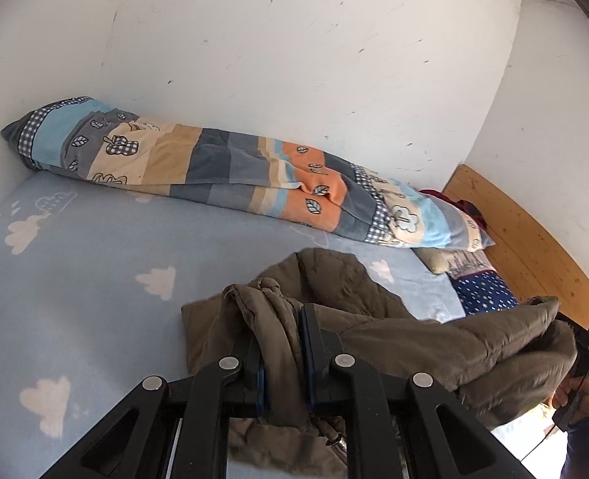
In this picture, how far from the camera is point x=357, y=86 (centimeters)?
Point x=357, y=86 sits about 94.2 cm away.
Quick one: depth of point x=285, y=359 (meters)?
Depth: 0.087 m.
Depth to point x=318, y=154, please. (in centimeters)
The camera is 97.6 cm from point x=318, y=154.
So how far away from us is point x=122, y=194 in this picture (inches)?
That's 22.1 in.
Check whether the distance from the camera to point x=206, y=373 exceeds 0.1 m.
No
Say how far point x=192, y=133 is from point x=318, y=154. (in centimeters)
approx 49.2 cm
